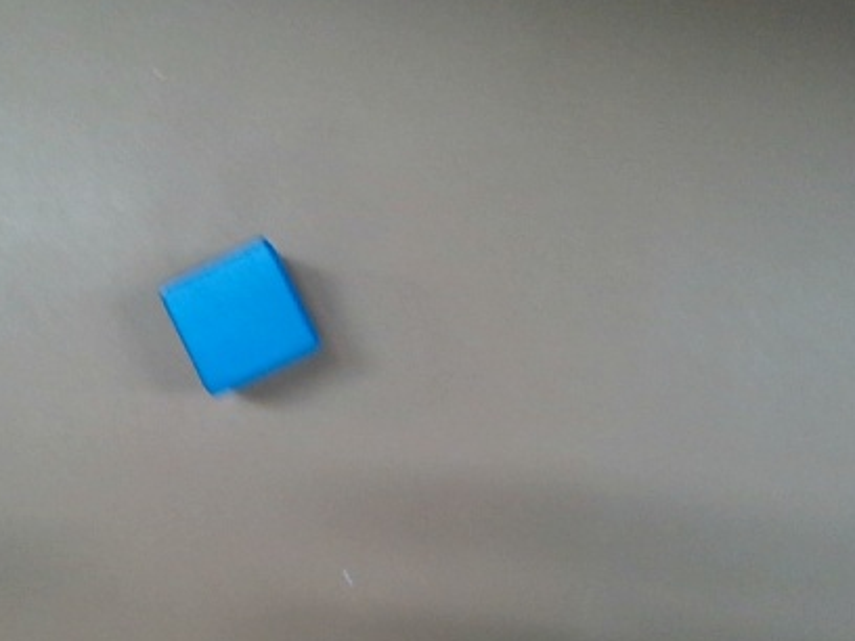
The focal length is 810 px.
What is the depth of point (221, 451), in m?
0.379
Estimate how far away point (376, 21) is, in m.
0.357
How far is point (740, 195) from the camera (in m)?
0.357
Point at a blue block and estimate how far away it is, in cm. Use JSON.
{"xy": [239, 315], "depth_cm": 32.2}
